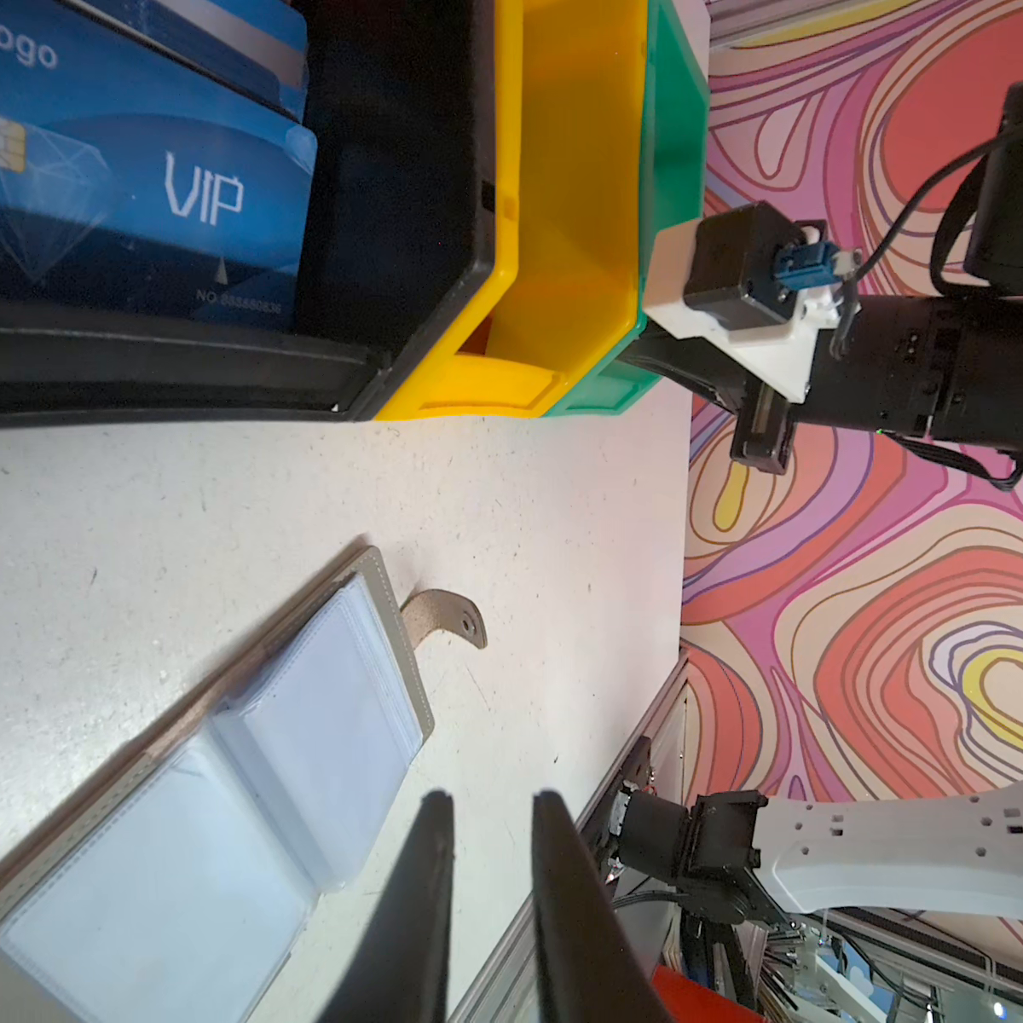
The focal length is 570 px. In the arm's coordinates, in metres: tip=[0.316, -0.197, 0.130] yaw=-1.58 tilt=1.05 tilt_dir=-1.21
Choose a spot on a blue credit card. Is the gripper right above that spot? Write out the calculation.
Blue credit card: pixel (139, 179)
Where the gripper would land: (113, 673)
Gap right in the image ~ 0.005 m
Gap up in the image ~ 0.115 m
Image right, in the arm's axes = (cos(yaw), sin(yaw)) = (cos(-1.58), sin(-1.58)) = (-0.009, -1.000)
Image up, in the arm's axes = (-sin(yaw), cos(yaw)) = (1.000, -0.009)
Move = gap right * image right + gap up * image up = 0.005 * (-0.009, -1.000) + 0.115 * (1.000, -0.009) = (0.115, -0.006) m
Goal = tip + move = (0.316, -0.197) + (0.115, -0.006) = (0.431, -0.203) m
Length of the move = sqrt(0.115**2 + (-0.006)**2) = 0.115 m
Lined up (within 0.02 m)? 0.115 >= 0.02, so no
